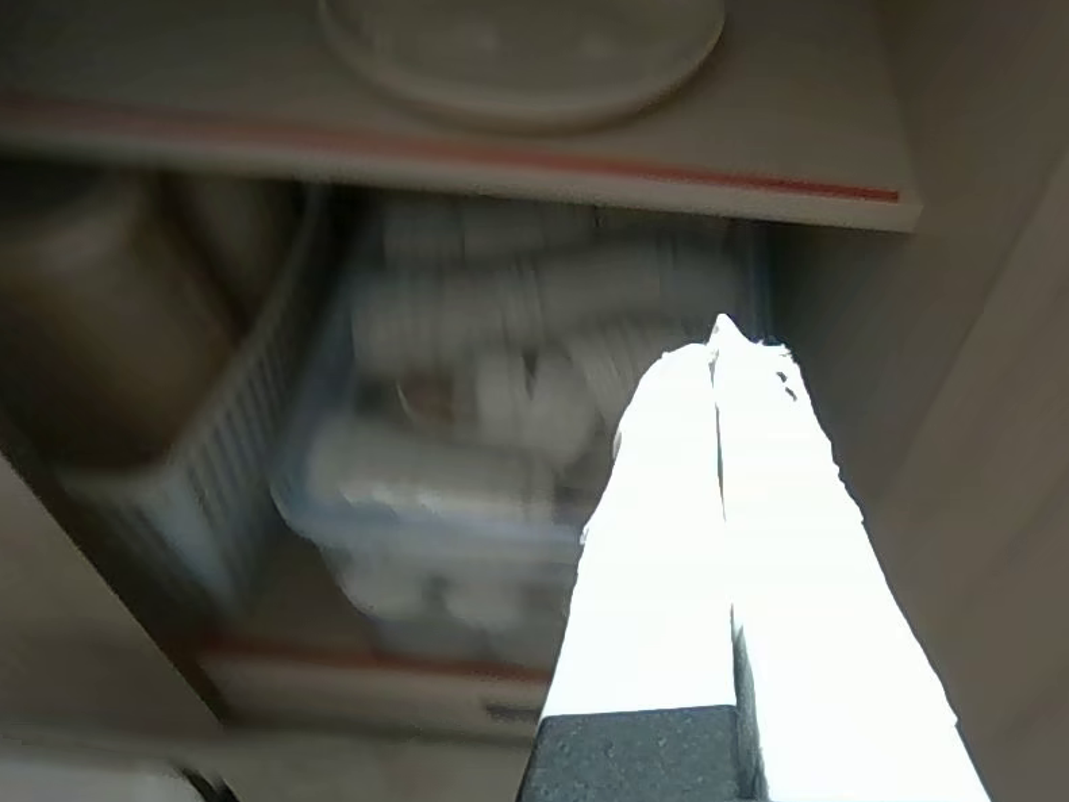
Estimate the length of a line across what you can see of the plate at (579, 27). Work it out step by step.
Actual size ≈ 19.5 cm
Endpoints: (327, 27), (723, 27)
Size in the image = 723 - 327 = 396 px
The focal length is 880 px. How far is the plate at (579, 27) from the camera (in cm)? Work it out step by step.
Depth = focal length * actual size / size in the image = 880 * 19.5 / 396 = 43.3 cm
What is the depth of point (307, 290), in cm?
67.2
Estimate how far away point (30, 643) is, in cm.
52.6
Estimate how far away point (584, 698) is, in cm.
7.6
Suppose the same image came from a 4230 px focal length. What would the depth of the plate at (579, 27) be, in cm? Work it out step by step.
Depth = focal length * actual size / size in the image = 4230 * 19.5 / 396 = 208.3 cm
